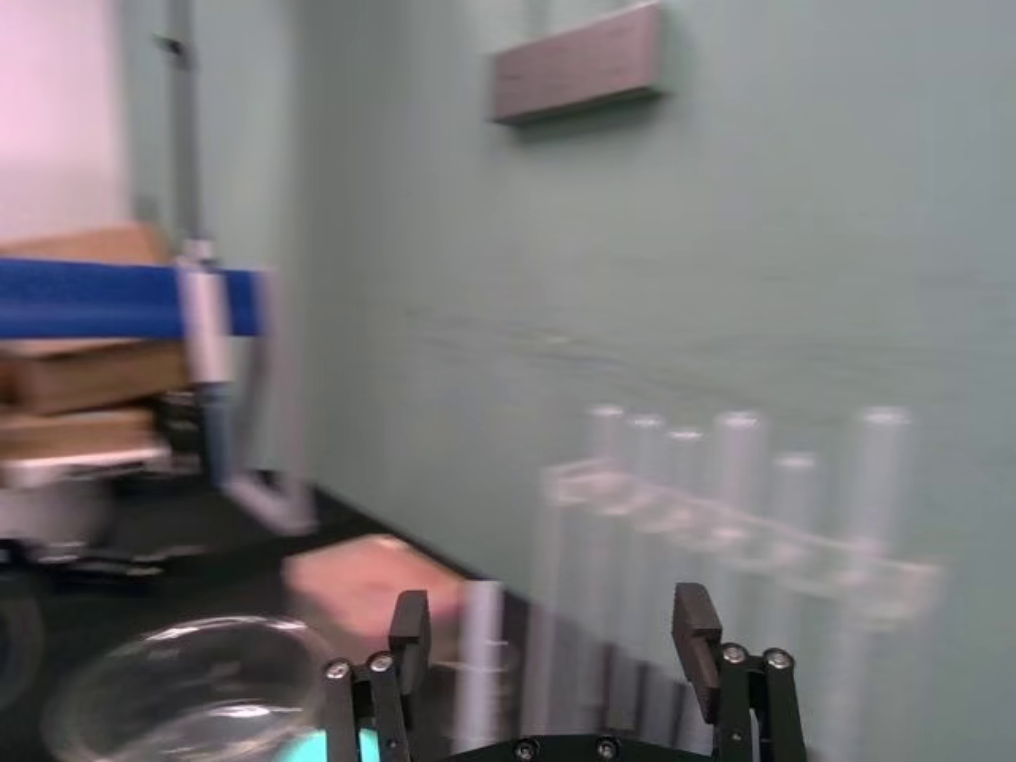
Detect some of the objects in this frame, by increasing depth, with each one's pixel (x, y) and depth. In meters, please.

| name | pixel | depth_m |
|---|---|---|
| clear test tube | [877, 473] | 0.211 |
| clear test tube rack | [870, 592] | 0.214 |
| clear glass bowl | [221, 689] | 0.284 |
| cardboard box | [350, 591] | 0.448 |
| cardboard box | [45, 377] | 1.529 |
| cardboard box | [124, 429] | 1.578 |

